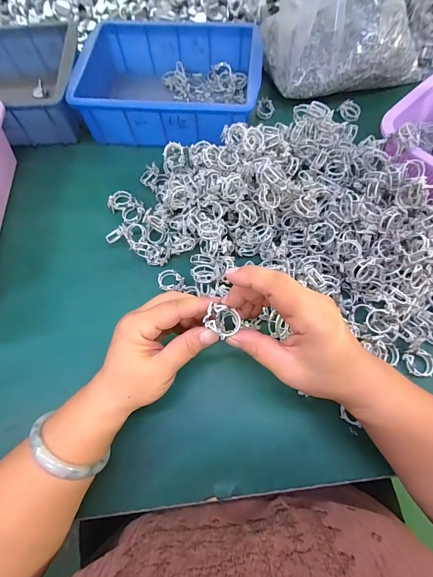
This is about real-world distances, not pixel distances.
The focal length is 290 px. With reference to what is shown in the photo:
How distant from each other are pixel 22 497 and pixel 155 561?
4.45 inches

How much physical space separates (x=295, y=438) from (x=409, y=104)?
392 millimetres

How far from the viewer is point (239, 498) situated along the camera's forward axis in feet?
0.874

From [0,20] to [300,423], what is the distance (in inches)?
31.09

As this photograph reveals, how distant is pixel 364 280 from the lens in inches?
12.02

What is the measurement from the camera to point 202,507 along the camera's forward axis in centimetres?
25.8

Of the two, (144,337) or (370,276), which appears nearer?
(144,337)

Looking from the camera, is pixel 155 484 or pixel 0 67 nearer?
pixel 155 484

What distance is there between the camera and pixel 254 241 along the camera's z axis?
0.339 metres

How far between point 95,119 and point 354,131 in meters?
0.339

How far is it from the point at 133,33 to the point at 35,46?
6.23 inches

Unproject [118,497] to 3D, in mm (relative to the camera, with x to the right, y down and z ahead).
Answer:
(-89, 189, 263)

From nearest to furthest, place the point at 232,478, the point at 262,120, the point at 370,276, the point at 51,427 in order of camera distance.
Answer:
1. the point at 51,427
2. the point at 232,478
3. the point at 370,276
4. the point at 262,120

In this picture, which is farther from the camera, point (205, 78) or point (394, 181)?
point (205, 78)

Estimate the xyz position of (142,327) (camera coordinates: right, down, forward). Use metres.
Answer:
(-0.058, 0.030, 0.226)

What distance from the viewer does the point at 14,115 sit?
38.6 centimetres

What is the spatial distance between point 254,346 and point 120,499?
0.190m

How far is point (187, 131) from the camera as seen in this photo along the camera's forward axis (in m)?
0.396

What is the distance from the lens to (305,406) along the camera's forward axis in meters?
0.290

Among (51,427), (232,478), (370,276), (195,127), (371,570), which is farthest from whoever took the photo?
(195,127)

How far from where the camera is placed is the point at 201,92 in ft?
1.485

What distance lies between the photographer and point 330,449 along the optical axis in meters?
0.277

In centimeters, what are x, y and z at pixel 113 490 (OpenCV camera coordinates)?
(-9.4, 18.4, 26.4)
